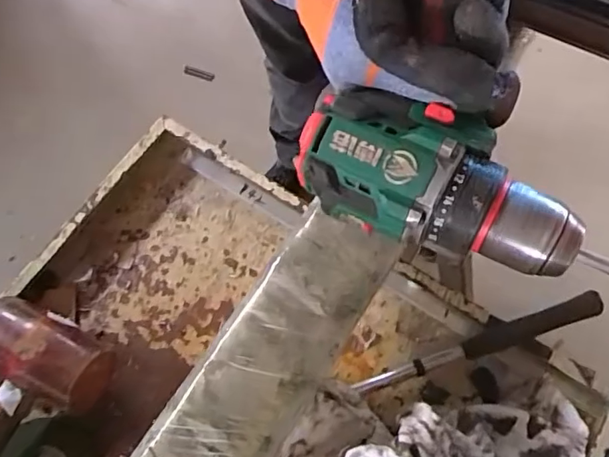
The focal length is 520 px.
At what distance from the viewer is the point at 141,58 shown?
5.206 ft

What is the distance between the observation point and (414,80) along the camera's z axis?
233mm

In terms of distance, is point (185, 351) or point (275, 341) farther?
point (185, 351)

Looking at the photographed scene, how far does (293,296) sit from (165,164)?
355 mm

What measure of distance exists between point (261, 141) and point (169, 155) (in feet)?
4.086

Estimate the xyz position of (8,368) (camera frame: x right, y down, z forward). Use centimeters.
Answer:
(-25.0, 11.8, 44.8)

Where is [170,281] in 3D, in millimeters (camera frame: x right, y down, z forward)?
(-138, 54, 540)

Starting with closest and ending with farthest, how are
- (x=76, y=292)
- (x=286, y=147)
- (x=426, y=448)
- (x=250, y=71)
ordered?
(x=426, y=448) < (x=76, y=292) < (x=286, y=147) < (x=250, y=71)

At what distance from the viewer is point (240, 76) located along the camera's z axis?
1.779 meters

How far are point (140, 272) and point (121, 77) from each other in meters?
1.163

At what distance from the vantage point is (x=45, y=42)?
130.2 centimetres

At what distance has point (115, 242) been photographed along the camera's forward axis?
1.829 ft

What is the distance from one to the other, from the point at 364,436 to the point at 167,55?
1.479 metres

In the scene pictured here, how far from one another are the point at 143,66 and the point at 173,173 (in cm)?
112.9

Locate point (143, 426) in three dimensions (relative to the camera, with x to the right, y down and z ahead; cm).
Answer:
(-15.0, 18.5, 49.1)

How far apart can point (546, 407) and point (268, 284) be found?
1.091 feet

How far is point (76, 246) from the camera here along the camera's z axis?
544mm

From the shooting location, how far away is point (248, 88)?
1786mm

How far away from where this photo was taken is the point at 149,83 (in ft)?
5.255

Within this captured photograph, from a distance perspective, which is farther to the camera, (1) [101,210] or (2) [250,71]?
(2) [250,71]

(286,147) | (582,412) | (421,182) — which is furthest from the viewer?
(286,147)

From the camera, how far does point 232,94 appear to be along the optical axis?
1.765m

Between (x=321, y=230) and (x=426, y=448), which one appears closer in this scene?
(x=321, y=230)
